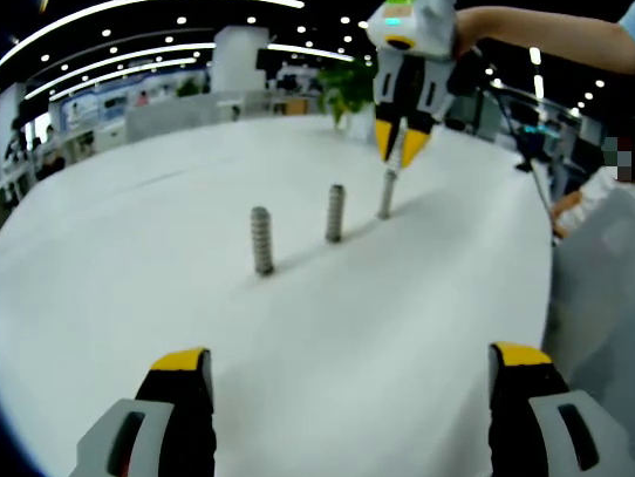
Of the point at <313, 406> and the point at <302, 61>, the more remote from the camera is the point at <302, 61>.
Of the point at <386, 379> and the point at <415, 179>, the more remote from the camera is the point at <415, 179>.
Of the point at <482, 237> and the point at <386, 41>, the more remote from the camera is the point at <482, 237>.
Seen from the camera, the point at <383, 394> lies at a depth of 12.1 centimeters.
